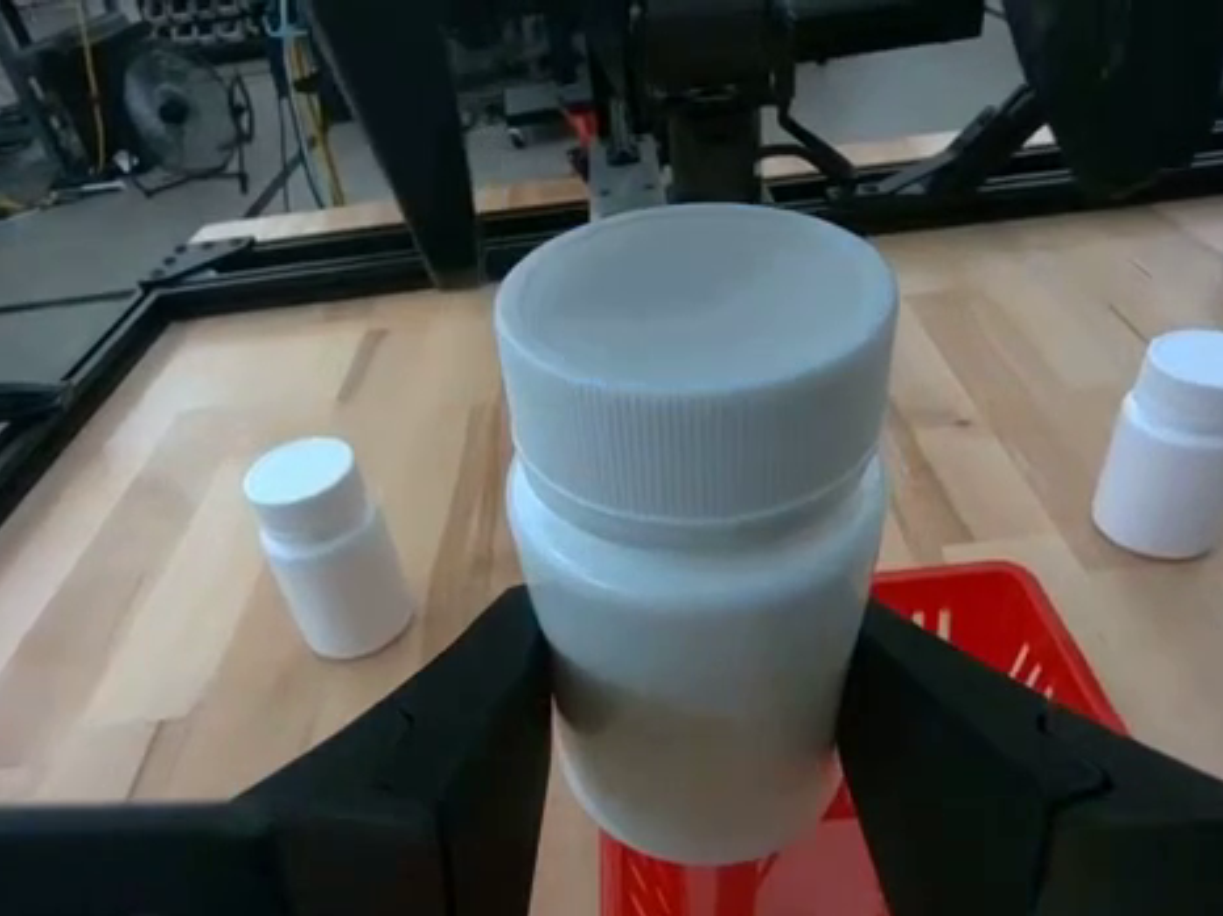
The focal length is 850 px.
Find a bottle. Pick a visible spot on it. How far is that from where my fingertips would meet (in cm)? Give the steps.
Where the fingertips would meet: pixel (692, 629), depth ~ 11.0 cm
Bottle: pixel (696, 318), depth ~ 6.9 cm
Forward = object depth - fingertip depth = 6.9 - 11.0 = -4.1 cm
Right of the fingertips ~ -0.3 cm
Down from the fingertips ~ -3.2 cm
Total distance = sqrt(forward**2 + right**2 + down**2) = sqrt((-4.1)**2 + (-0.3)**2 + (-3.2)**2) = 5.2 cm
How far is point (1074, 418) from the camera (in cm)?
35.9
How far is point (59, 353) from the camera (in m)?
2.462
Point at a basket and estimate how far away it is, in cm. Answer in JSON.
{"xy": [796, 896], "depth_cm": 21.4}
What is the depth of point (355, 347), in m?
0.488
